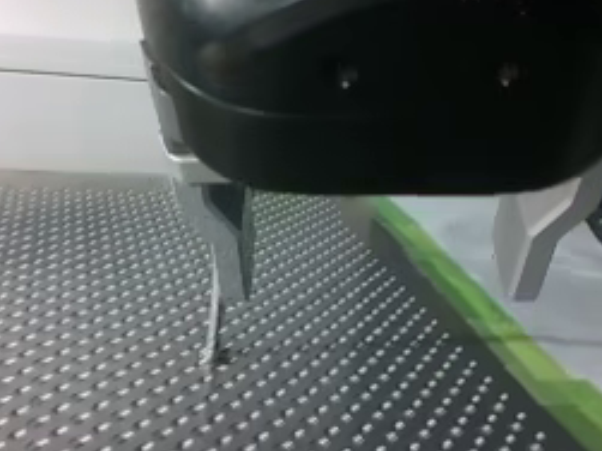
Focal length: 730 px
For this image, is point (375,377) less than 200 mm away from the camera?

No.

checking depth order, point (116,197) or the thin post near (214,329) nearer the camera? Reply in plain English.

The nearer to the camera, of point (116,197) and the thin post near (214,329), is the thin post near (214,329).

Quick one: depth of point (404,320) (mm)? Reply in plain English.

From where the picture was taken, point (404,320) is about 537 mm away.

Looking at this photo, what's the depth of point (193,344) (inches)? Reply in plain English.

Point (193,344) appears at a camera distance of 18 in.

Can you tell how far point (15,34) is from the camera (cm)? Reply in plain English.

Point (15,34) lies at roughly 138 cm from the camera.

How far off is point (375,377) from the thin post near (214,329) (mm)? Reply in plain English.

Straight-line distance, the thin post near (214,329) to point (375,377): 105 mm.

